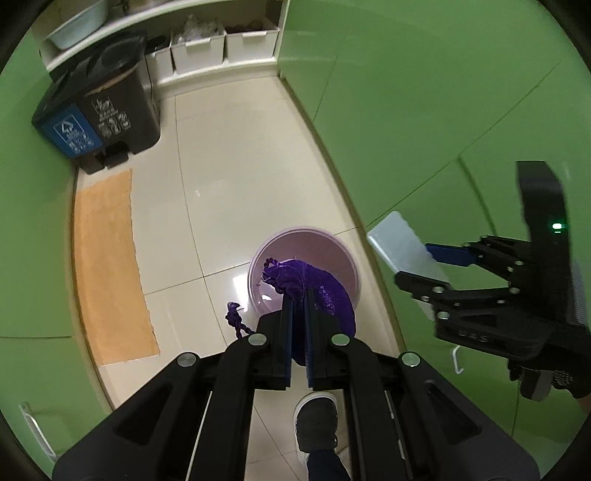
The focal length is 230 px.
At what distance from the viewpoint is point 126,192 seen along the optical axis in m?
0.584

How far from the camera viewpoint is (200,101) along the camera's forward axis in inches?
28.77

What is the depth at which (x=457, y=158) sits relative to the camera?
0.897 feet

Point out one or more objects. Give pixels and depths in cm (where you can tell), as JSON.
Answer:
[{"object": "orange mat", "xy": [107, 266], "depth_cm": 51.1}, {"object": "purple cloth pouch", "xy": [318, 289]}, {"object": "round purple-lined bin", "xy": [321, 241], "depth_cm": 45.5}]

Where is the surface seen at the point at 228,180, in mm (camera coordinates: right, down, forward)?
(-203, -181, 655)

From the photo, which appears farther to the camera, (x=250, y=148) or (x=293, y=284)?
(x=250, y=148)

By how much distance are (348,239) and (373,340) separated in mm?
315

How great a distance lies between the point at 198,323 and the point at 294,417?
375mm

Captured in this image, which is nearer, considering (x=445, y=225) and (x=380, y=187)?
(x=445, y=225)

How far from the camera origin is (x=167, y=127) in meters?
0.675

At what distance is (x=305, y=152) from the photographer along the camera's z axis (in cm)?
73.2

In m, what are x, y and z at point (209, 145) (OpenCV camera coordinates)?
(-0.287, -0.314, 0.678)

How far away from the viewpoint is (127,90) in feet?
1.281

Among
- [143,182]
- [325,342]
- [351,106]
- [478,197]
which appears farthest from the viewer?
[143,182]

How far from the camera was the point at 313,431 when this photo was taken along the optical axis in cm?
44.2

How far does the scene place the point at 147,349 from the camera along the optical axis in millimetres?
477

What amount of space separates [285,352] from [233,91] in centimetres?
98.6

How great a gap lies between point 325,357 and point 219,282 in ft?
1.804
